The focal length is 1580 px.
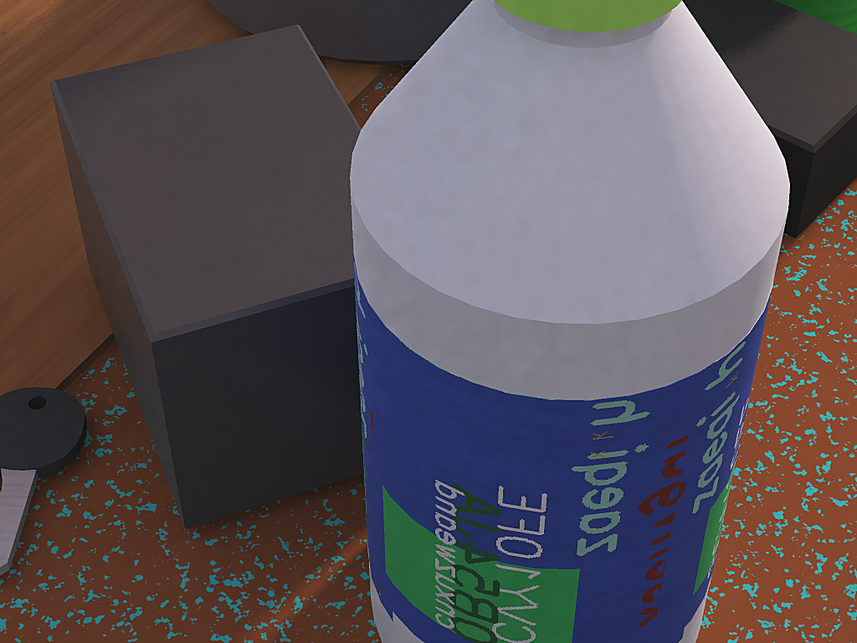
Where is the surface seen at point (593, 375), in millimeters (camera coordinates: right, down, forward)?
(24, 8, 230)

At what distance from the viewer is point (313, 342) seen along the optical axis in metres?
0.308

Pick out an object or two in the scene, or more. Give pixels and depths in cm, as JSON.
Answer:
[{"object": "key", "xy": [33, 452], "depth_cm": 34.3}]

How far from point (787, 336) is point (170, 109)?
0.505 ft

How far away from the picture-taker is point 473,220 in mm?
223

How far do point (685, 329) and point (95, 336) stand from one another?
0.185 metres

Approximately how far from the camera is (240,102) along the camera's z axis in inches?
13.41

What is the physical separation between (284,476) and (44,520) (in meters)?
0.053

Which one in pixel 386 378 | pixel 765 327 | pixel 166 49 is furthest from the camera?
pixel 166 49

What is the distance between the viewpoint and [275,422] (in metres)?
0.320

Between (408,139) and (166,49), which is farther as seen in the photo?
(166,49)

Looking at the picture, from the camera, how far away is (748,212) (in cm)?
23.0

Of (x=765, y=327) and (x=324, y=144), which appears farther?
(x=765, y=327)

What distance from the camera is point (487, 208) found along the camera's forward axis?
0.729 ft

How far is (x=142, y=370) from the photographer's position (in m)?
0.324

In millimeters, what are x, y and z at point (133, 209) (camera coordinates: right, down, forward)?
(-59, -22, 316)

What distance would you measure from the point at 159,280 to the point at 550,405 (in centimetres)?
9.9

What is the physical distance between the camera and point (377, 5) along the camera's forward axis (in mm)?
430
